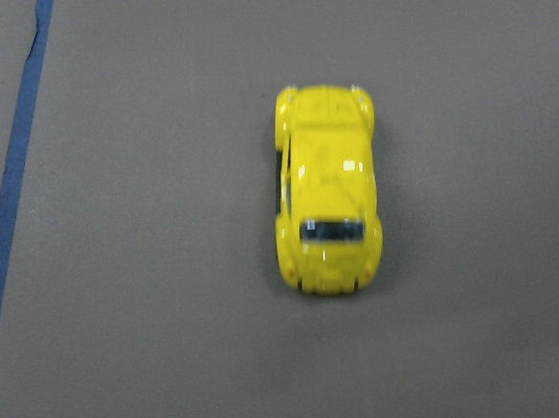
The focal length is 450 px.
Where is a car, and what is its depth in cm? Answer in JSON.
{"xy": [328, 224], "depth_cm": 18.8}
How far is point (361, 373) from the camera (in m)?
0.19
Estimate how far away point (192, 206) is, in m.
0.22
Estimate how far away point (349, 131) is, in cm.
20.3
